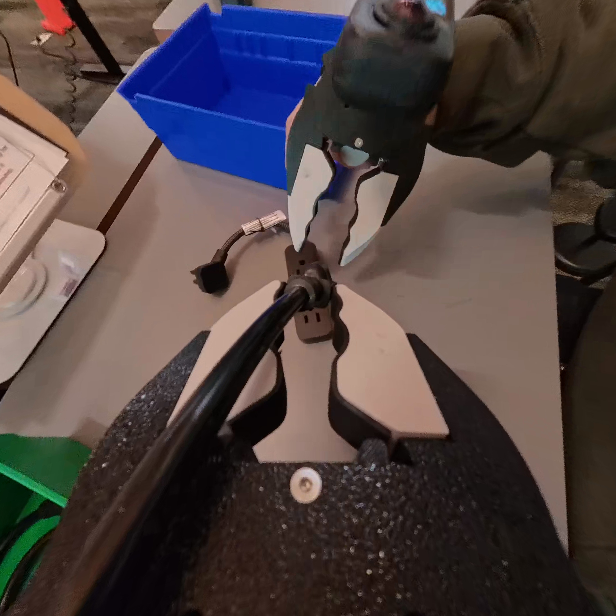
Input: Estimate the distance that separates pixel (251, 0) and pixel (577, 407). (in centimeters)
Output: 86.8cm.
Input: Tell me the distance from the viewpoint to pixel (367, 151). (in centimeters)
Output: 18.2cm.
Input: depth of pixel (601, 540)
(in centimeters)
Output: 19.5cm.
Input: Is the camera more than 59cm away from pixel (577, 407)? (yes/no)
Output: No.
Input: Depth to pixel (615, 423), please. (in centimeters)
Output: 21.1cm.
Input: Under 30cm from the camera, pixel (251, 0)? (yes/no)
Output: No.
